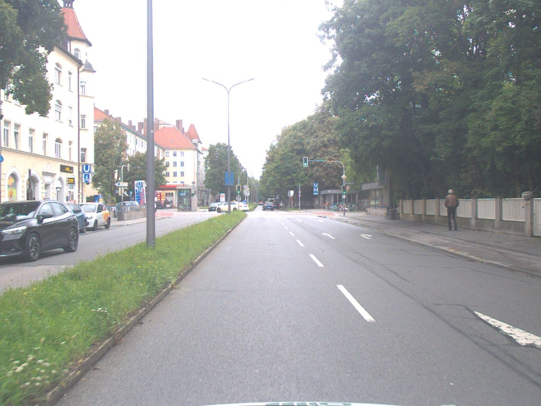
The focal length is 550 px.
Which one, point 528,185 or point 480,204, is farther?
point 480,204

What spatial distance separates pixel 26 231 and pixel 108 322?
10110mm

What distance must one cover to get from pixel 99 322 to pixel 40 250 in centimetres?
1037

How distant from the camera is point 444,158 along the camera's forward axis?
2676 centimetres

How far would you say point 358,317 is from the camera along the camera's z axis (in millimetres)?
7264

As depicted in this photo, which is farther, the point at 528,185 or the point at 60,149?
the point at 60,149

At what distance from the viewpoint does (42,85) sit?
24.2 metres

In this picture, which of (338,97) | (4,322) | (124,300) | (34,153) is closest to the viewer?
(4,322)

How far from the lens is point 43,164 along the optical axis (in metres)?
49.3

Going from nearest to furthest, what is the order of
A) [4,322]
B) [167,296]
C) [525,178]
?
[4,322] < [167,296] < [525,178]

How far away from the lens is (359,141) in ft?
114

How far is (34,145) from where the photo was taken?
47841 mm

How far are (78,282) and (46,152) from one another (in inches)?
1873

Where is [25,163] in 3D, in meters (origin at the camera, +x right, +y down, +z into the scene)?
(-20.31, -3.15, 45.69)

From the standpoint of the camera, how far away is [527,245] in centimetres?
1791

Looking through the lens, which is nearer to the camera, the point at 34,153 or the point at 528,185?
the point at 528,185

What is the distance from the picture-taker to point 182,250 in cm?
1236

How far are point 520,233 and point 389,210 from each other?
20885 millimetres

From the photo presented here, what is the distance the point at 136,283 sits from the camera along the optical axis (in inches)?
303

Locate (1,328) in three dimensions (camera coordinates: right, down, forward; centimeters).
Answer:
(-227, 101, 466)

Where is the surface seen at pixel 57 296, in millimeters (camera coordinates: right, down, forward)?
(-2357, 984, 6107)

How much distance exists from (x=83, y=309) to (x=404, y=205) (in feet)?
120

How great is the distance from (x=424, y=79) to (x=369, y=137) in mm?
5879
